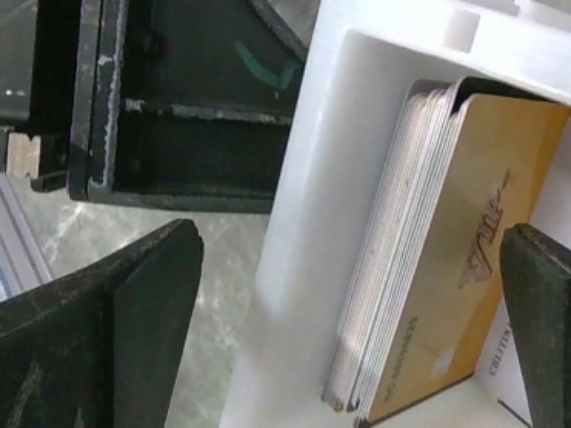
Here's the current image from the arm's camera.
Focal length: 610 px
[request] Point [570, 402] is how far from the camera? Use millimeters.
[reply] approx. 95 millimeters
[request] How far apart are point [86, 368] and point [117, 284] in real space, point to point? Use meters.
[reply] approx. 0.015 meters
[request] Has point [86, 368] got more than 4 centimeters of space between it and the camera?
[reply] yes
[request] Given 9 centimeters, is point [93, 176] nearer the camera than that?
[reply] no
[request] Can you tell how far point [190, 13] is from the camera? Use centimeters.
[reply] approx. 15.0 centimeters
